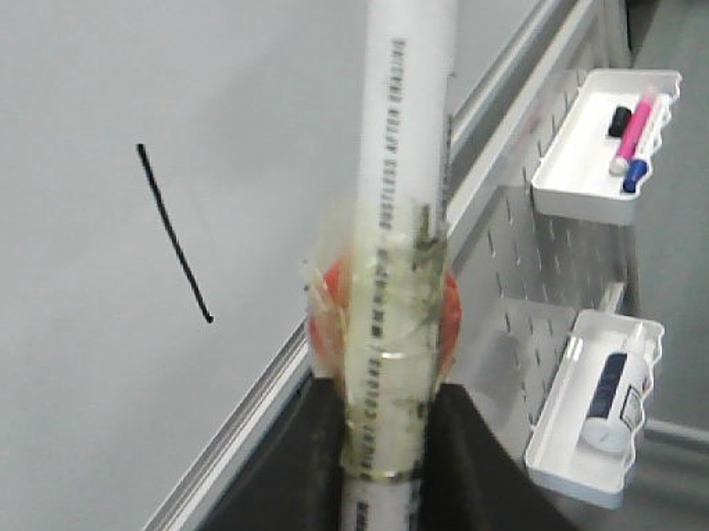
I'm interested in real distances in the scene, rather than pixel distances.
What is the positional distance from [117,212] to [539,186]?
400 mm

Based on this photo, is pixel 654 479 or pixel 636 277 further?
pixel 654 479

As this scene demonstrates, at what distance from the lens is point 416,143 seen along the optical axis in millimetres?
106

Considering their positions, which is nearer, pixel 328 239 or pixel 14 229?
pixel 328 239

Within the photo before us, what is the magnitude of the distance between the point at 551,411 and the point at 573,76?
31.4 cm

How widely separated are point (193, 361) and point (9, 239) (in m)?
0.083

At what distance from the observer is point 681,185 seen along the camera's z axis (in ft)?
5.147

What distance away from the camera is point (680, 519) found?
3.364ft

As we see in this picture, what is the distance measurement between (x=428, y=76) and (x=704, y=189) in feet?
5.402

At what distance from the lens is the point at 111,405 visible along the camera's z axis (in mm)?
228

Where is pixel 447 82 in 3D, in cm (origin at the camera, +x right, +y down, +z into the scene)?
(1.5, -2.9, 10.8)

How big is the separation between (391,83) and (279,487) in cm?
6.0

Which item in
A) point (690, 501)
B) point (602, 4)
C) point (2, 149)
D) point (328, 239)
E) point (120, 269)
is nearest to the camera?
point (328, 239)

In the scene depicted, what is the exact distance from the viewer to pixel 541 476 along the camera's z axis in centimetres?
61.4

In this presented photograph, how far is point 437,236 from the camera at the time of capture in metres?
0.111

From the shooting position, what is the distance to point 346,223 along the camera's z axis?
0.425ft

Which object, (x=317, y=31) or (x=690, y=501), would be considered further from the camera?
(x=690, y=501)

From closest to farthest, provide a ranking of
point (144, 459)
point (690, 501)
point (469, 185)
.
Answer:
point (144, 459)
point (469, 185)
point (690, 501)

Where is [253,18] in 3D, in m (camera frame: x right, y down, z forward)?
(-0.037, -0.091, 0.250)

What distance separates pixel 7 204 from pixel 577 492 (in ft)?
1.788

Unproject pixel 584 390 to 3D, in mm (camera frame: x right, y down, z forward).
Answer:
(223, 121, 661)

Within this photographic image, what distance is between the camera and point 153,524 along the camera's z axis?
251 millimetres

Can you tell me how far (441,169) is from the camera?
11.1 centimetres
